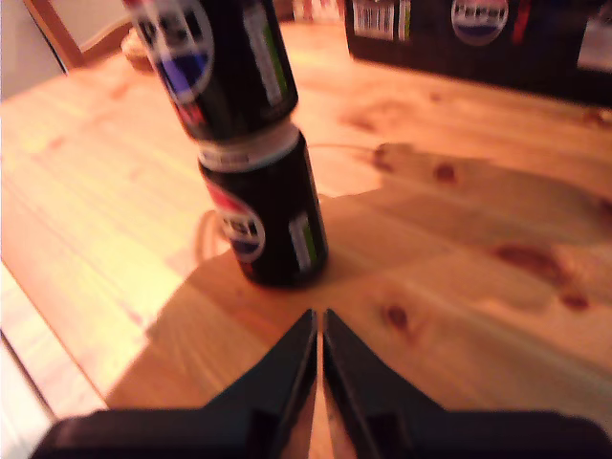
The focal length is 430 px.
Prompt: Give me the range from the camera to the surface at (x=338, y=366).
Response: About 9.6 centimetres from the camera.

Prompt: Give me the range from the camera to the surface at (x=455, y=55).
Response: About 46.4 centimetres from the camera.

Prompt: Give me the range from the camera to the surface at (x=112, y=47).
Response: About 79.6 centimetres from the camera.

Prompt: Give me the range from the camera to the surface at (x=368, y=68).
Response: About 54.8 centimetres from the camera.

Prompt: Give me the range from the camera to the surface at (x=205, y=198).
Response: About 40.0 centimetres from the camera.

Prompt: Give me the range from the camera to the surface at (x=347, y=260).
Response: About 31.0 centimetres from the camera.

